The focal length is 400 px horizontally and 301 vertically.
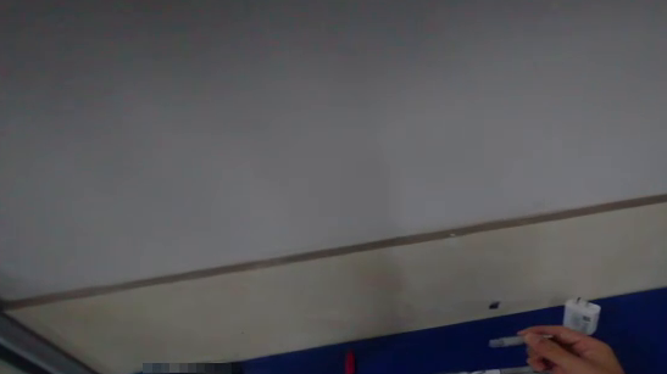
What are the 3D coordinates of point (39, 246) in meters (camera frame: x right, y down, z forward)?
(-0.291, 0.089, 0.490)

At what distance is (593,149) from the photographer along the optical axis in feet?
1.36

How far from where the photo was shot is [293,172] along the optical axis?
0.42 m

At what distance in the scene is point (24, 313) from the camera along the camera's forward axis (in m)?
0.55

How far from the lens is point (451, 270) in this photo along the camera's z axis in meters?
0.48

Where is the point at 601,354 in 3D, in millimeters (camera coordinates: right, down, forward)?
(245, 200, 289)

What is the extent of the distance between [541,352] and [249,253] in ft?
1.08

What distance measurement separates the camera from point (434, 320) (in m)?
0.50

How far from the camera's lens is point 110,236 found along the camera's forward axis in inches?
18.34

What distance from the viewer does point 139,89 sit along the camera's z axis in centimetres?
43.5

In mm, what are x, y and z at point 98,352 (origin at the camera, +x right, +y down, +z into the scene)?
(-313, 297, 574)

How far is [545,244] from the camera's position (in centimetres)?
45.6

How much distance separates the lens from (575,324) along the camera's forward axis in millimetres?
408
